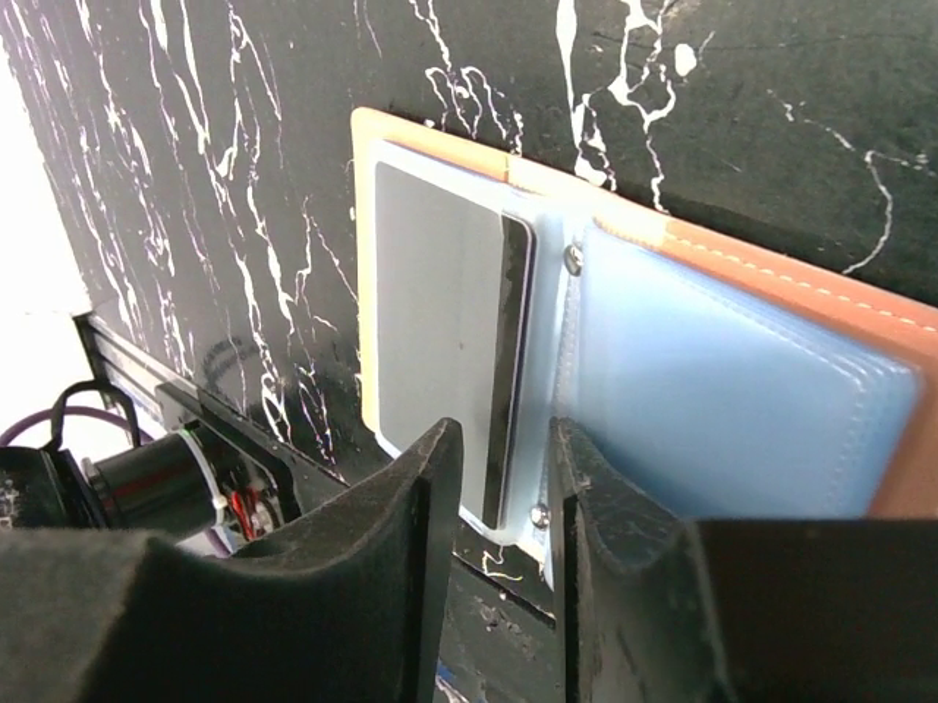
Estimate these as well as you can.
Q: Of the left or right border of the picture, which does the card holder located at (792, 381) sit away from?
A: left
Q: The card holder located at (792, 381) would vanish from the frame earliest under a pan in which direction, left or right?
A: left
